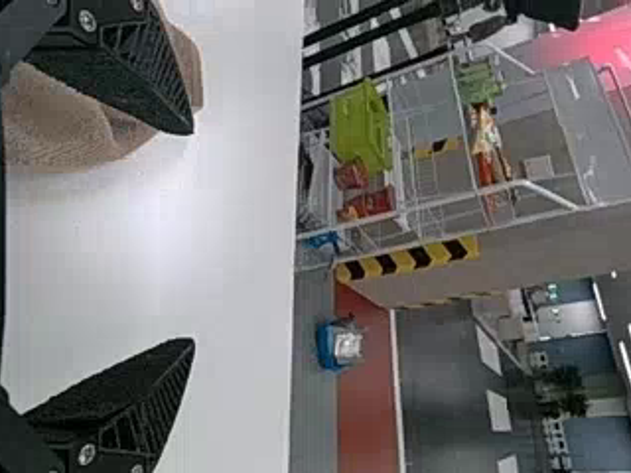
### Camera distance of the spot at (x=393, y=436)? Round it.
Roughly 2.63 meters.

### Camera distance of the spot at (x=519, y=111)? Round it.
Roughly 2.22 meters.

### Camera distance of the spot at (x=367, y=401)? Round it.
Roughly 2.42 meters.

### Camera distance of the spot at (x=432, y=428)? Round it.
Roughly 3.35 meters.

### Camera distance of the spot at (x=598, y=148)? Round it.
Roughly 1.47 meters.

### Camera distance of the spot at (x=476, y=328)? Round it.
Roughly 6.01 meters.

